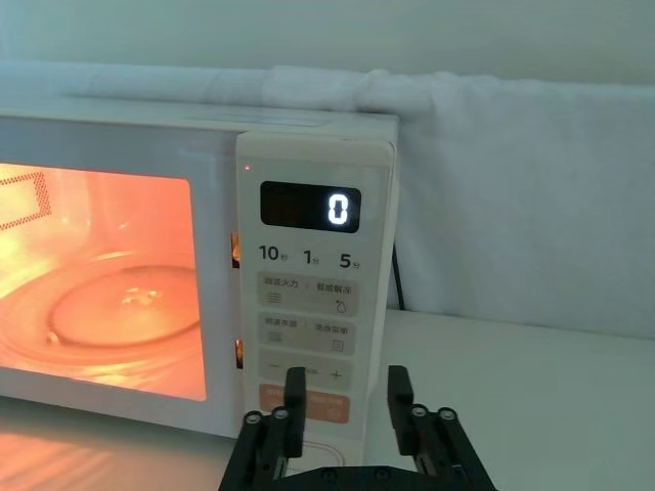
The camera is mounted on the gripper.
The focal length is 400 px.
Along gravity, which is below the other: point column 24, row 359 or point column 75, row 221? point column 24, row 359
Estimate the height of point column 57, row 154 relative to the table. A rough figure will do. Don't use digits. twenty-four centimetres
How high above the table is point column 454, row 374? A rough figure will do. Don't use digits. zero centimetres
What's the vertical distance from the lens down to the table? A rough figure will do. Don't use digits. twenty-nine centimetres
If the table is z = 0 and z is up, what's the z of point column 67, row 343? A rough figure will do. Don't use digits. four centimetres
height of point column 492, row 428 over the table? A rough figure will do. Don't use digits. zero centimetres
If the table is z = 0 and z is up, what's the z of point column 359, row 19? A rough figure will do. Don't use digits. thirty-six centimetres
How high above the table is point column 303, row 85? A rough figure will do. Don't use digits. twenty-eight centimetres
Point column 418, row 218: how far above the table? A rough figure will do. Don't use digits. thirteen centimetres
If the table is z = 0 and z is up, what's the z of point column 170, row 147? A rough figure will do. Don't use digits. twenty-five centimetres
